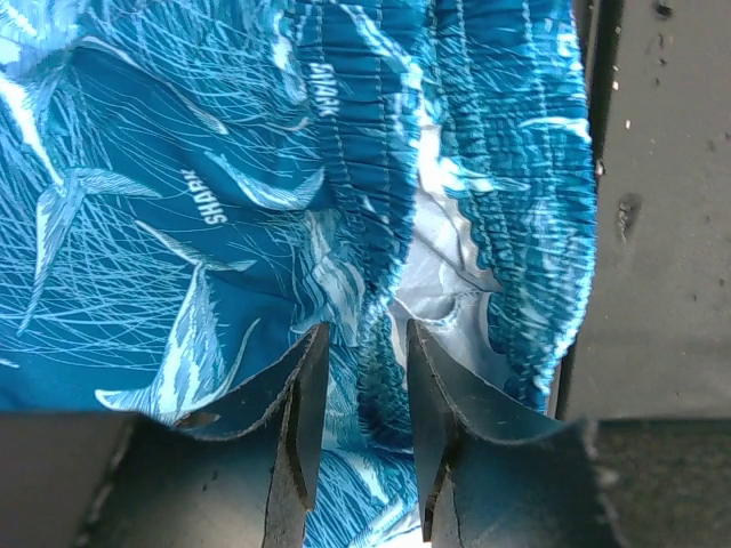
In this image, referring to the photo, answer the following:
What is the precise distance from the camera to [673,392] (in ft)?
0.66

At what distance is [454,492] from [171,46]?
0.16m

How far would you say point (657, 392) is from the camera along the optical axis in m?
0.20

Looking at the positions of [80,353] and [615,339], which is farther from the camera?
[615,339]

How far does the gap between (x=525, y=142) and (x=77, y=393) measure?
0.612 feet

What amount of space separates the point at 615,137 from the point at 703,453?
16.8 cm

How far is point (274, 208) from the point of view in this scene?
0.17 metres

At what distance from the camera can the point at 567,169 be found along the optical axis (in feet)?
0.43

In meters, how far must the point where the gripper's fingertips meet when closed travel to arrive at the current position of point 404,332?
0.03

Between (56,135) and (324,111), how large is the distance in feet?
0.33

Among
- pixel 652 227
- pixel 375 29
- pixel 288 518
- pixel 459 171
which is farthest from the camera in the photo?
pixel 652 227

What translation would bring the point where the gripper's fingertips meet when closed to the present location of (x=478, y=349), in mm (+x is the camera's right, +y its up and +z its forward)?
(44, -11, 29)

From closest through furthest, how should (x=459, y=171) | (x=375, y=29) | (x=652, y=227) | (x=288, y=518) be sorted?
(x=288, y=518)
(x=375, y=29)
(x=459, y=171)
(x=652, y=227)

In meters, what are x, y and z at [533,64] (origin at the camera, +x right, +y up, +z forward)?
(0.046, 0.060, 0.126)

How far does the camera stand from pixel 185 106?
0.520 ft

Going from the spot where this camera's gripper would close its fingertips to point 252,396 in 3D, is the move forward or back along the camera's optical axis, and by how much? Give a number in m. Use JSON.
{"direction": "back", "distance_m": 0.063}

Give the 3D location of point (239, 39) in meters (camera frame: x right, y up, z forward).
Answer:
(-0.044, 0.079, 0.147)

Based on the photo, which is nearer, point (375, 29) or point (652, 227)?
point (375, 29)

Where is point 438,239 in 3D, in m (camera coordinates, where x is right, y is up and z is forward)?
(0.025, 0.014, 0.172)

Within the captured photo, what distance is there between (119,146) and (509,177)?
0.458 feet

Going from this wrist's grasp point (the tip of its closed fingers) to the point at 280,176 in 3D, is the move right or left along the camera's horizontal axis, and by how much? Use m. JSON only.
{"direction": "left", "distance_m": 0.032}

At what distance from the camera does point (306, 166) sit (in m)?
0.16

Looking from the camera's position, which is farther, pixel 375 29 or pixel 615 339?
pixel 615 339

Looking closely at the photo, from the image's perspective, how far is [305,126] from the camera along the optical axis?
6.24 inches

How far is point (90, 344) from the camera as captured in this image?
171 millimetres

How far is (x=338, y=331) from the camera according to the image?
17.8 cm

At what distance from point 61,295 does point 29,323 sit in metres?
0.02
